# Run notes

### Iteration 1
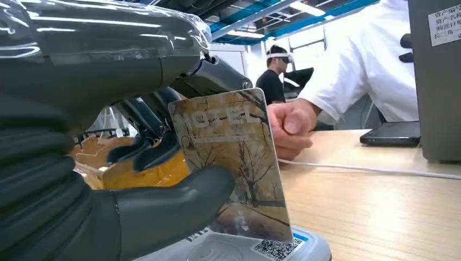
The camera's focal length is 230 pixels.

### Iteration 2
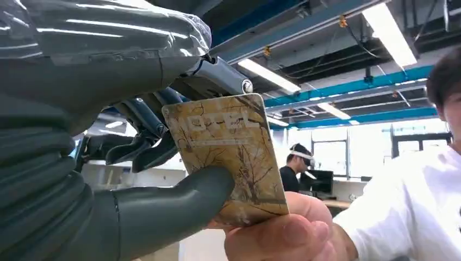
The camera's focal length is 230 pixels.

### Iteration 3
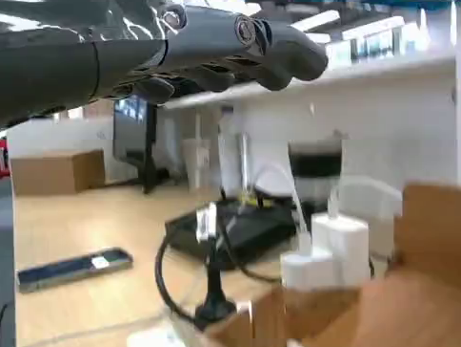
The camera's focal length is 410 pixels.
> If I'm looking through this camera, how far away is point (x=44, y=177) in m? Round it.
1.22 m
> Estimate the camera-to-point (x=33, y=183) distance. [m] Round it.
1.23 m
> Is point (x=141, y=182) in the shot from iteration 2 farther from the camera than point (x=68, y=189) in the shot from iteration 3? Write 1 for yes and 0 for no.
0
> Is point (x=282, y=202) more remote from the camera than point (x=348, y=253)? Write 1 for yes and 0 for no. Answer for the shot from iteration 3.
1
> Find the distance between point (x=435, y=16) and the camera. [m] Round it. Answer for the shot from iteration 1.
0.22 m
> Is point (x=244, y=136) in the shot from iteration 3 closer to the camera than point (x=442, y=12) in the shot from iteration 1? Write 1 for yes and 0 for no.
0
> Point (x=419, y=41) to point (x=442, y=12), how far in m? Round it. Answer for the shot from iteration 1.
0.03 m
